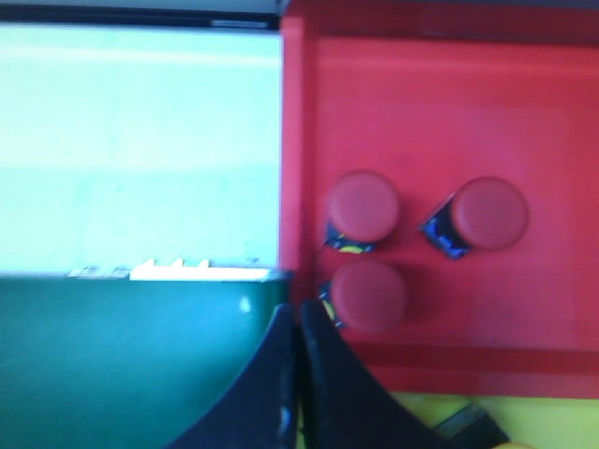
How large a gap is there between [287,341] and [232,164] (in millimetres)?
235

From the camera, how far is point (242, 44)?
0.329 metres

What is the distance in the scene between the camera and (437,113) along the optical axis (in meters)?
0.320

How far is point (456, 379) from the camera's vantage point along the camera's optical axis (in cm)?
26.6

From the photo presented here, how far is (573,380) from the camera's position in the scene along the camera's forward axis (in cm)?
26.7

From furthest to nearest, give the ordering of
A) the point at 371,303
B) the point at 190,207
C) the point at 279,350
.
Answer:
the point at 190,207
the point at 371,303
the point at 279,350

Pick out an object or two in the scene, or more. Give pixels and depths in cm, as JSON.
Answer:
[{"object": "red tray", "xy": [449, 112], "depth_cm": 32.0}, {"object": "green belt", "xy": [123, 366], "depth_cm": 22.5}]

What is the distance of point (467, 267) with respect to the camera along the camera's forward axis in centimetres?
30.4

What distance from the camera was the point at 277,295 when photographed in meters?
0.233

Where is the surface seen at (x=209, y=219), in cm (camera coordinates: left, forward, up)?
(5.9, 30.9, -0.4)

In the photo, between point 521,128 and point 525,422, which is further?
point 521,128

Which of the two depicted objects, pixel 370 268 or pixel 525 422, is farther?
pixel 525 422

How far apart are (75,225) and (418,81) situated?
0.253m

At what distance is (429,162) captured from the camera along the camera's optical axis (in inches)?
12.39

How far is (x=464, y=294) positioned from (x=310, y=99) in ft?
0.533

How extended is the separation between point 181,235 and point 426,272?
164 millimetres

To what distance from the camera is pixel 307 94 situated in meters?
0.300

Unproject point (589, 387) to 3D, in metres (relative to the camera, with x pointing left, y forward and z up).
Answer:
(-0.168, 0.266, -0.100)
